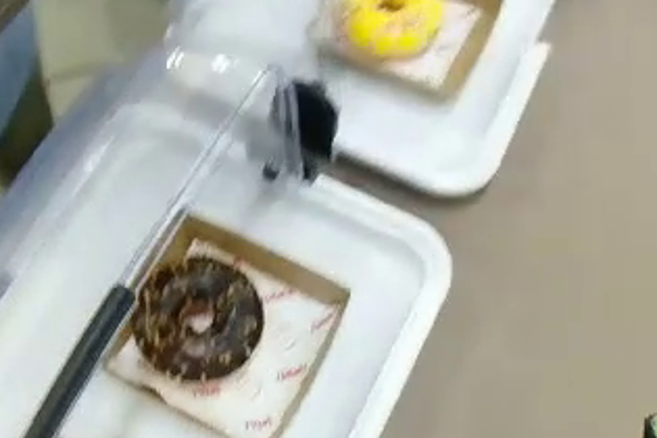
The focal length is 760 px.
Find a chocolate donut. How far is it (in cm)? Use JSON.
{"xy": [197, 324], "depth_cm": 51.3}
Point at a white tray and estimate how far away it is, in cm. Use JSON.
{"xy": [393, 263], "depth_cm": 56.0}
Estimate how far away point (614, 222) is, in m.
0.607
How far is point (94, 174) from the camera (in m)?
0.566
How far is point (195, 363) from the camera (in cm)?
49.9
